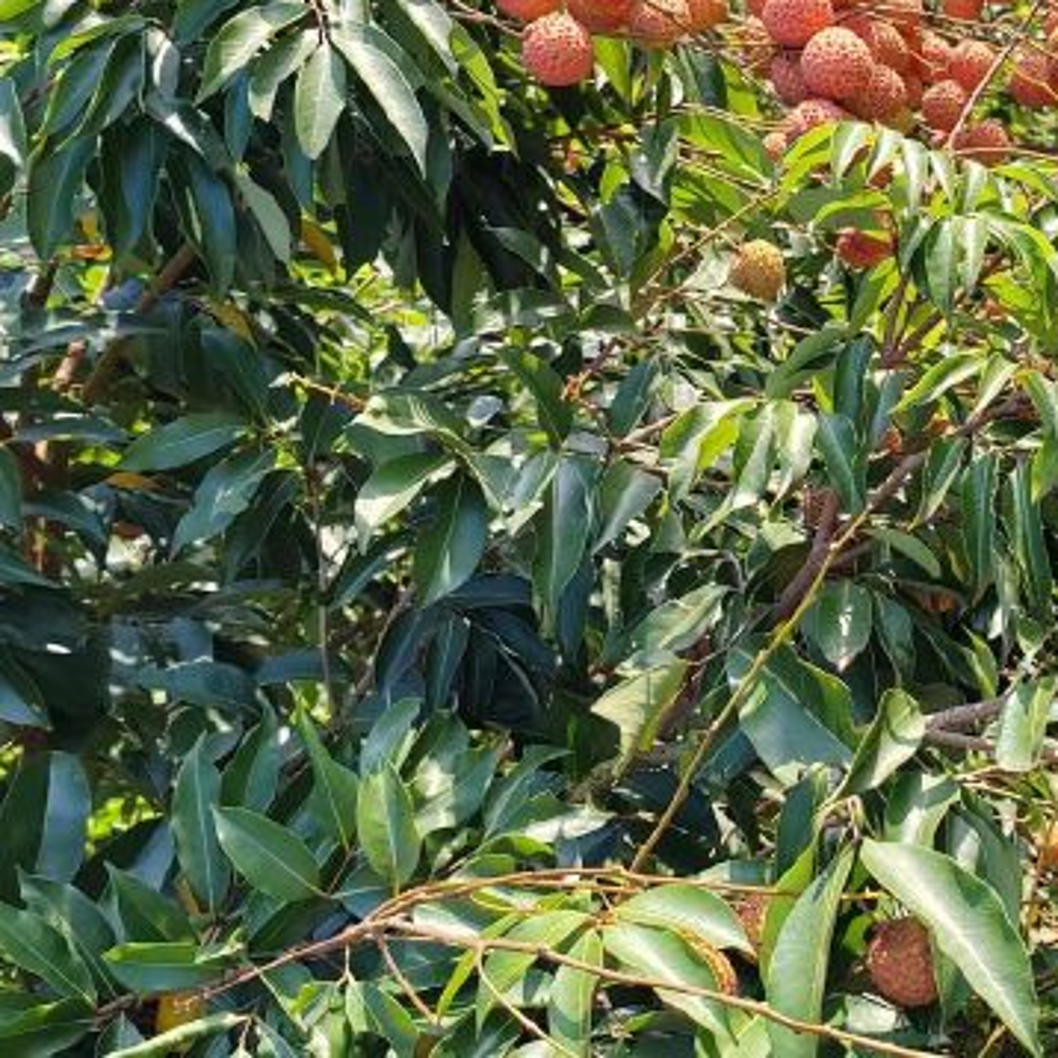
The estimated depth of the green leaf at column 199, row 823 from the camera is 93.4 centimeters.
